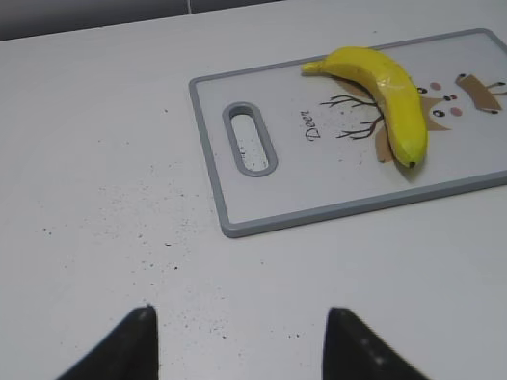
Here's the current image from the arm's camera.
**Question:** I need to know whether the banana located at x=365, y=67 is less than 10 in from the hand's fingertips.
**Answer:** No

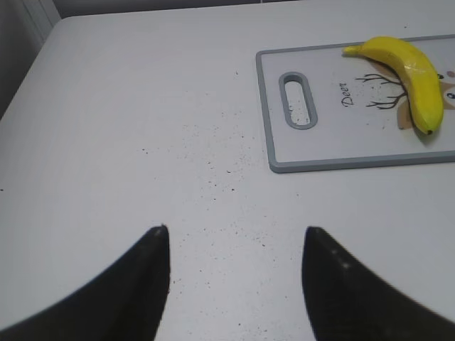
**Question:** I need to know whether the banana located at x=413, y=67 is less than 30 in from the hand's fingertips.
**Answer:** Yes

